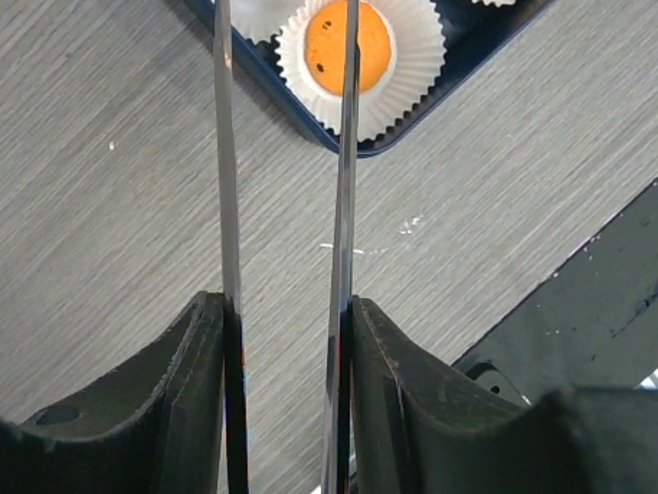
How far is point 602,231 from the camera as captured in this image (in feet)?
1.093

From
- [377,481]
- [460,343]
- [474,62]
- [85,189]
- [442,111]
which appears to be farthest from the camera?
[460,343]

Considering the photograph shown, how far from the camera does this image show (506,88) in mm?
297

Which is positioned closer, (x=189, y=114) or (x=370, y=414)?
(x=370, y=414)

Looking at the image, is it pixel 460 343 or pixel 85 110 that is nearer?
pixel 85 110

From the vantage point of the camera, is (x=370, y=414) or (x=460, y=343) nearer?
(x=370, y=414)

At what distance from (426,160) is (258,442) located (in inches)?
7.12

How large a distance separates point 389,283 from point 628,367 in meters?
0.171

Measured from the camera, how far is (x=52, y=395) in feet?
0.928

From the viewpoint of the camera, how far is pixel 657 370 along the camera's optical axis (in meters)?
0.366

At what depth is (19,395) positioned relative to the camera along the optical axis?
27.9 centimetres

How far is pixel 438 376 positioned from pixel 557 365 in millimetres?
288

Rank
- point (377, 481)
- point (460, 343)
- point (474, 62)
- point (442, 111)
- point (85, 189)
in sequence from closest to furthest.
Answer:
point (377, 481)
point (474, 62)
point (85, 189)
point (442, 111)
point (460, 343)

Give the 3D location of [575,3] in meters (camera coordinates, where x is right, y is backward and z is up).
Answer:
(0.127, -0.293, 0.125)

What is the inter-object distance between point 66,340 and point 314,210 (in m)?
0.141

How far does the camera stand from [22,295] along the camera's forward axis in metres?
0.266

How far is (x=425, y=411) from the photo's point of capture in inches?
2.90

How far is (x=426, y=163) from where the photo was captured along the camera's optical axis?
0.297 meters

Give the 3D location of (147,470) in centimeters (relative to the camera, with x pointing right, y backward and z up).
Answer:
(-2.1, -6.6, -2.6)

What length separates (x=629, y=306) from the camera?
350mm

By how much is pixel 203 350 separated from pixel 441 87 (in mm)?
183

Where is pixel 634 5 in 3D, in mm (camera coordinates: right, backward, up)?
(160, -301, 127)

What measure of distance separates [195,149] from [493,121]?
15.5 cm
